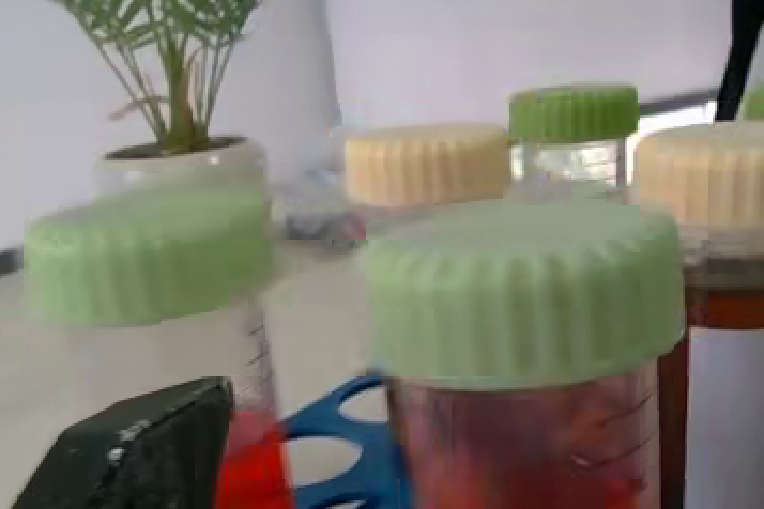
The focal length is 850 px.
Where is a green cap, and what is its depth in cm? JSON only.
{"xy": [493, 298], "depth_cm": 7.9}
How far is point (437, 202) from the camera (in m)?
0.169
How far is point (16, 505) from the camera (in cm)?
6.6
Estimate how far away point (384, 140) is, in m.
0.172
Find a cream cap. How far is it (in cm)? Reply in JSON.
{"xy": [726, 176], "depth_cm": 13.6}
